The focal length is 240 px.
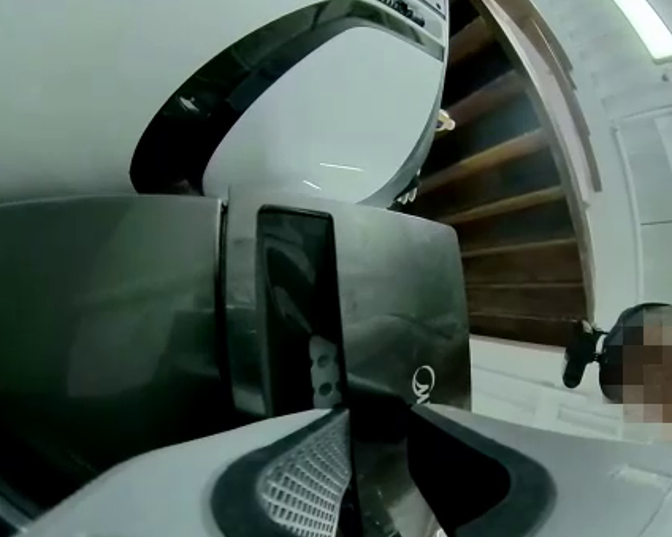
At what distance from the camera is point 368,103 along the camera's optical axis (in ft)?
1.043

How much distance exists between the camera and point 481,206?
1.194 meters

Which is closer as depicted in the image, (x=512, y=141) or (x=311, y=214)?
(x=311, y=214)

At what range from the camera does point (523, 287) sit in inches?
51.41

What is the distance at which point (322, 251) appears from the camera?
0.390 feet

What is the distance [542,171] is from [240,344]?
1357mm

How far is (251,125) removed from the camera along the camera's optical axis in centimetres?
28.0

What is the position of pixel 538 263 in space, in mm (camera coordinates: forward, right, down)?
(1118, 1180, -51)

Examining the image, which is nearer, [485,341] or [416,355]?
[416,355]

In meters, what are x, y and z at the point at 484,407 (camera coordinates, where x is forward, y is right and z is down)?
(1.722, 1.338, 1.287)

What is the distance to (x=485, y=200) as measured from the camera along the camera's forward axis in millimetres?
1165

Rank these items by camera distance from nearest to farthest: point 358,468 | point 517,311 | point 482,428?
point 482,428, point 358,468, point 517,311

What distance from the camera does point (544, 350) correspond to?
114.2 cm

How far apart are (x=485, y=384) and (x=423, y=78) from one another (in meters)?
2.294

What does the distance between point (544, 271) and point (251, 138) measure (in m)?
1.535

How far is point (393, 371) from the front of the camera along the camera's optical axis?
10.7 cm

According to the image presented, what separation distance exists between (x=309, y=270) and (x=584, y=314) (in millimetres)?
1668
